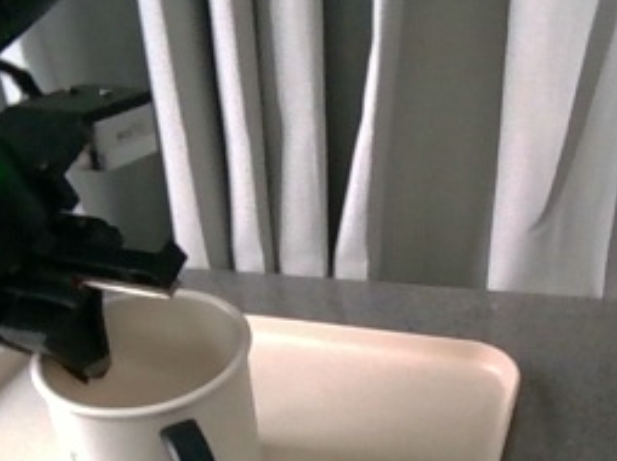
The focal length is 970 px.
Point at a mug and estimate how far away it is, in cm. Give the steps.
Location: (159, 435)
Endpoints: (60, 439), (254, 419)
Size in the image = sqrt((254 - 60)^2 + (439 - 419)^2) = 195 px
Physical size: about 8.1 cm
Distance from the camera = focal length * physical size / size in the image = 970 * 8.1 / 195 = 40.3 cm
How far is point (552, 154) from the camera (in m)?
0.568
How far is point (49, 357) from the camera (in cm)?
40.4
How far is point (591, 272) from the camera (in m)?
0.622
